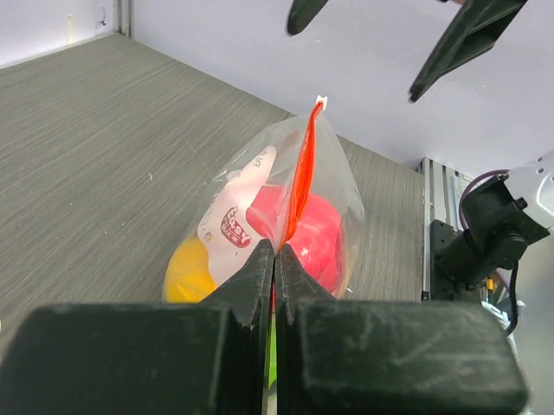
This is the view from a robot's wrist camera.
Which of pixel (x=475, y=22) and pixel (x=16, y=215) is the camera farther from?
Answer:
Of pixel (x=475, y=22) and pixel (x=16, y=215), the one sitting further away is pixel (x=16, y=215).
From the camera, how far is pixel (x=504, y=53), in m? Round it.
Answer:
Relative to the camera, pixel (x=504, y=53) sits at a depth of 0.58 m.
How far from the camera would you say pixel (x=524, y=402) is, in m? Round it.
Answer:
Looking through the camera, pixel (x=524, y=402) is about 0.03 m away.
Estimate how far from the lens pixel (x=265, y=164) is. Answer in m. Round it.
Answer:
In this image, the depth of pixel (x=265, y=164) is roughly 0.21 m.
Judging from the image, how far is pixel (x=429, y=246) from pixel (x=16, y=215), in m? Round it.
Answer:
From pixel (x=429, y=246) to pixel (x=16, y=215) it is 0.54 m.
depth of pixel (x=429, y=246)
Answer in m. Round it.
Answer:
Pixel (x=429, y=246) sits 0.52 m from the camera.
